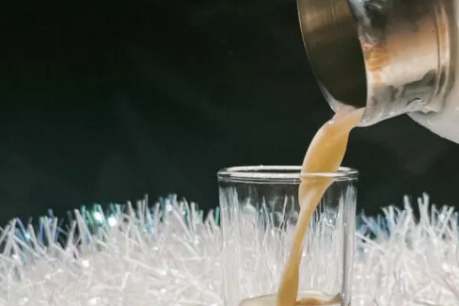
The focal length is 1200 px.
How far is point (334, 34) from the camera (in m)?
0.343
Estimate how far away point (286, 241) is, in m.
0.337
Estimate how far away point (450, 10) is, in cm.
30.0
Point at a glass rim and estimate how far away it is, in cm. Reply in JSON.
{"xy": [280, 173], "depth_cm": 34.3}
